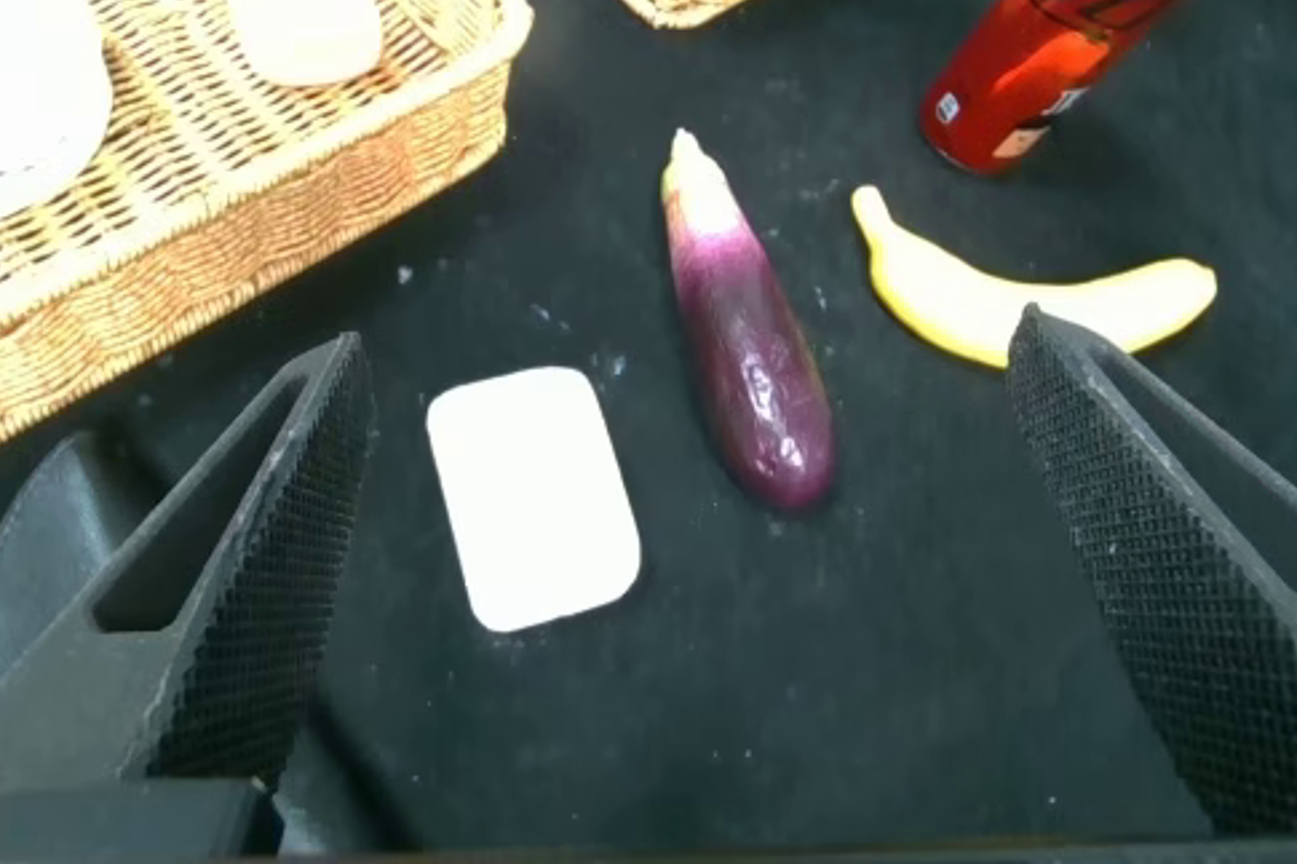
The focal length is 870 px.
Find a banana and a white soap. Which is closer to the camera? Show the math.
Banana: pixel (948, 300), depth: about 36.5 cm
White soap: pixel (538, 506), depth: about 29.3 cm
Comparison: 29.3 < 36.5
Closer: white soap
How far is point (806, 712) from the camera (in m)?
0.307
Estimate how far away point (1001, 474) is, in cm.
36.5
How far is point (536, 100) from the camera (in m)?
0.385
